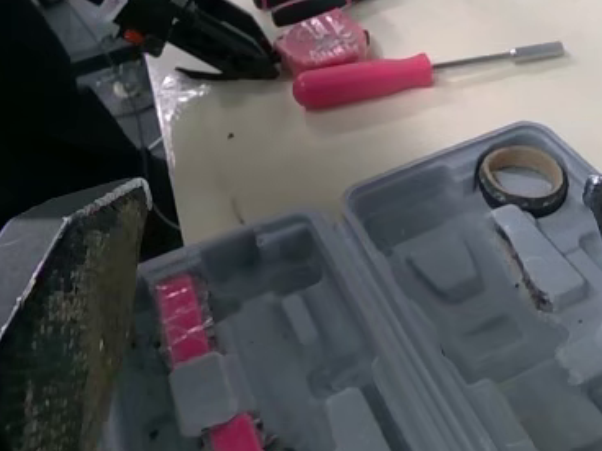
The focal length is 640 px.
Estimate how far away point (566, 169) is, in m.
0.317
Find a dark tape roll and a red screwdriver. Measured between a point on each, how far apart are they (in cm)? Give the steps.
Dark tape roll: at (522, 156), depth ~ 32.5 cm
Red screwdriver: at (341, 85), depth ~ 39.3 cm
Difference in the image plane ~ 9.9 cm
Depth difference = 39.3 - 32.5 = 6.8 cm
Straight-line distance = sqrt(difference in the image plane**2 + depth difference**2) = sqrt(9.9**2 + 6.8**2) = 12.0 cm
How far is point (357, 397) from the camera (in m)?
0.240
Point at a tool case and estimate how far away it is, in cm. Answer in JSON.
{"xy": [427, 352], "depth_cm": 24.7}
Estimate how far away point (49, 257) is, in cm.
6.6
